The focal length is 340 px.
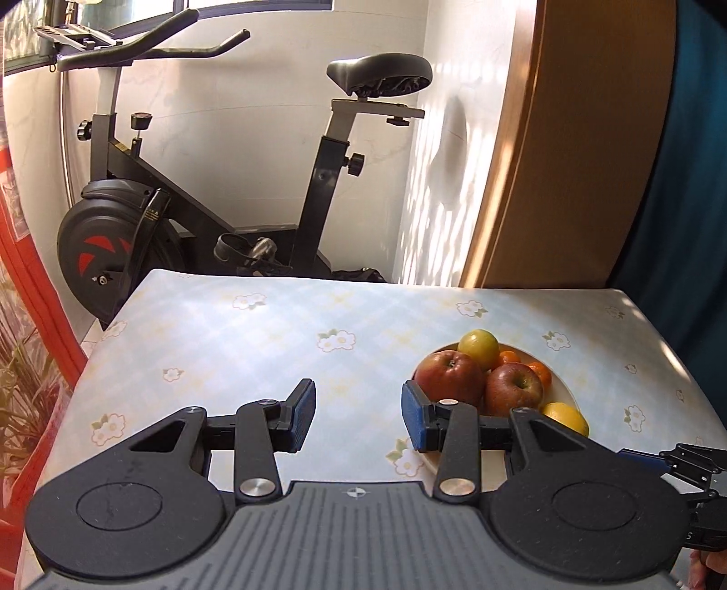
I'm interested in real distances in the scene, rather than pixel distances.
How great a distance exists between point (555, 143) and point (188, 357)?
0.558 m

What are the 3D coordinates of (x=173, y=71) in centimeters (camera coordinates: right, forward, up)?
(-53.9, 70.6, 69.0)

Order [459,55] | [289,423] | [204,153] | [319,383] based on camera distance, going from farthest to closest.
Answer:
1. [204,153]
2. [459,55]
3. [319,383]
4. [289,423]

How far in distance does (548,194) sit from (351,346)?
0.369 metres

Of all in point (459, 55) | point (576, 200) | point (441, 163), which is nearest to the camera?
point (576, 200)

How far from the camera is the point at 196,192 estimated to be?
0.960 metres

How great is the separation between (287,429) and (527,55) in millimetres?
493

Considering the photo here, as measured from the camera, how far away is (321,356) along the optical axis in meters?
0.373

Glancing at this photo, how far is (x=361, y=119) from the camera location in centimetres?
88.5

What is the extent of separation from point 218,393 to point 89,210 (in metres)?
0.729

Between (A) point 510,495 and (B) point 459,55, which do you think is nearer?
(A) point 510,495

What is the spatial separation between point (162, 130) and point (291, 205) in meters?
0.500

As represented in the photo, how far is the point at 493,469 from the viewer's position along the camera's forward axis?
26.3 cm

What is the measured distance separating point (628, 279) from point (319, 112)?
0.900 meters

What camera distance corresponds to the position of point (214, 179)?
0.946m

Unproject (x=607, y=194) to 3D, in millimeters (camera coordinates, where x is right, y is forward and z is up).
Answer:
(420, 434, 189)

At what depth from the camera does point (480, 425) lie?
9.4 cm

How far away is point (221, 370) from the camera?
0.343 m

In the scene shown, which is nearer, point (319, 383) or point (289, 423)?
point (289, 423)

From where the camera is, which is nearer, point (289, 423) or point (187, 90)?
point (289, 423)

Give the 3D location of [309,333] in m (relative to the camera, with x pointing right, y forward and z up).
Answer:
(-0.057, 0.400, -0.031)

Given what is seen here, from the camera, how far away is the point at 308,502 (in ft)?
0.185

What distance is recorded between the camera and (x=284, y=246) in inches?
32.21
